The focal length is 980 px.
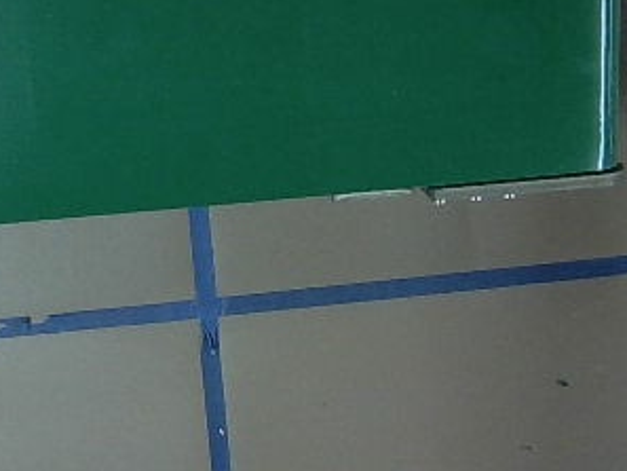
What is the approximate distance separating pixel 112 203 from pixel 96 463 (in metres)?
0.175

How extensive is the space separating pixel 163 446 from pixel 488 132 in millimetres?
235

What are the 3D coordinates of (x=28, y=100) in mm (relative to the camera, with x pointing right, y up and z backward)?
(-111, 53, -373)

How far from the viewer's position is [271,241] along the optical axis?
1.581ft

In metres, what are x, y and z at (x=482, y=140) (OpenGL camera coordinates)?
(0.067, 0.038, -0.403)

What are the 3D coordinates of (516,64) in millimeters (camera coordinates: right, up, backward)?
(79, 68, -396)

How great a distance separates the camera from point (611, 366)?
0.527 meters

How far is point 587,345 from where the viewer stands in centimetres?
52.2

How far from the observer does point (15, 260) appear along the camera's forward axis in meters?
0.467

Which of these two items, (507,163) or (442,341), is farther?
(442,341)

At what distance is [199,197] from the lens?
399 mm

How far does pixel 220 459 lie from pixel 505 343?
0.157m

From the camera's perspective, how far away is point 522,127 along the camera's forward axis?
0.404 meters

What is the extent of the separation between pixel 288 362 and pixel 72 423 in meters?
0.114

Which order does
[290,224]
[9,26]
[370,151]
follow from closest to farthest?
[9,26]
[370,151]
[290,224]

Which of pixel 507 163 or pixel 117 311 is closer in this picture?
pixel 507 163

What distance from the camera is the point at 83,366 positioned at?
0.489 meters

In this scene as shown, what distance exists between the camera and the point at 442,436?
1.730 ft

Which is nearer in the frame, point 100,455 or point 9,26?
point 9,26

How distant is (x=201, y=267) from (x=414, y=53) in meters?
0.158

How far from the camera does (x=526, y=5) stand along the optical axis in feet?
1.279

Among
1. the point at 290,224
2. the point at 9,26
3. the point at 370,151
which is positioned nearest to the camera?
the point at 9,26

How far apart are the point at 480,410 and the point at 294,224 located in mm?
141
